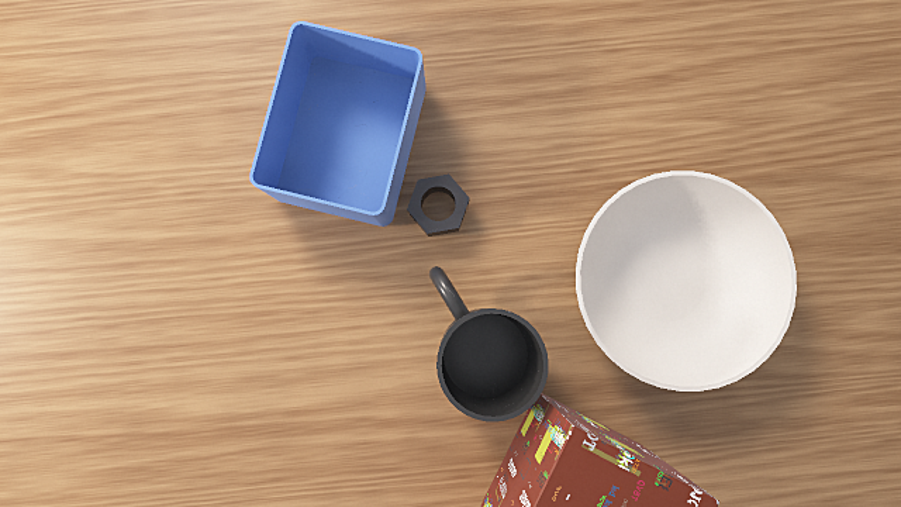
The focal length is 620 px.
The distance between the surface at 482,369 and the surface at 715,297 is 6.8 inches.
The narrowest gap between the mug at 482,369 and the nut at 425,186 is 1.2 inches.
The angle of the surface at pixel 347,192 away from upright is 90 deg.
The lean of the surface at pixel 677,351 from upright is 53 deg.
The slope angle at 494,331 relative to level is 0 deg.
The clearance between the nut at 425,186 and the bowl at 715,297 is 3.2 inches.
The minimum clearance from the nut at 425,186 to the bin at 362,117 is 0.4 inches.
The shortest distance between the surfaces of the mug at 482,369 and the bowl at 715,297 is 1.3 inches.
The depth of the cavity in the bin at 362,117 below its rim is 2.1 inches.
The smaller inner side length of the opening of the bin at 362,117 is 3.4 inches.
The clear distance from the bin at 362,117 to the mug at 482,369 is 1.9 inches.
